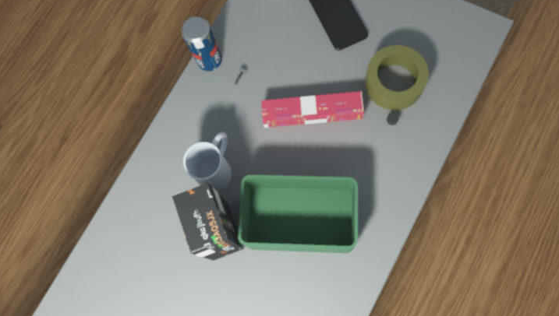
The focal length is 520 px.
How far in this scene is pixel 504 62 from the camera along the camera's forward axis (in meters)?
1.866

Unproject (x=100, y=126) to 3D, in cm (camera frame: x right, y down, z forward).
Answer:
(-65.8, -11.6, 192.3)

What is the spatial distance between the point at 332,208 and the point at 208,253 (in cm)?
25.2

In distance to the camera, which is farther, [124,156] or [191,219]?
[124,156]

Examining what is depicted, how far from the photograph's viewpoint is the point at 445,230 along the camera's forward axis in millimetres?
1733

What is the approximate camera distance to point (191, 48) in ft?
3.191

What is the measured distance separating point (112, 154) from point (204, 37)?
1.080 m

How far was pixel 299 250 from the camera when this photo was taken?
93.0 cm

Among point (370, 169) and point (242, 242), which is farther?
point (370, 169)

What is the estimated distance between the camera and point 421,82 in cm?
97.5

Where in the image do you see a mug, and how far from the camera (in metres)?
(208, 162), 1.014 metres

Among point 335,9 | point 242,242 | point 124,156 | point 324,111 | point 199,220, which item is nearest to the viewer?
point 199,220

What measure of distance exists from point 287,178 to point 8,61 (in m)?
1.597

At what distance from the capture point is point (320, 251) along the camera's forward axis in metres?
0.945

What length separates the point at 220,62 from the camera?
1057mm

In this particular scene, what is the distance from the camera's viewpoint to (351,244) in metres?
0.954

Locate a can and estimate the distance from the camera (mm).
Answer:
(201,43), 949 mm

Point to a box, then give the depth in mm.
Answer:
(207, 222), 806 mm

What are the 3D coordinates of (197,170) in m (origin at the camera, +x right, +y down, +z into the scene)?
(-0.157, 0.025, 1.002)

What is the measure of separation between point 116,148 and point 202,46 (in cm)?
105.4
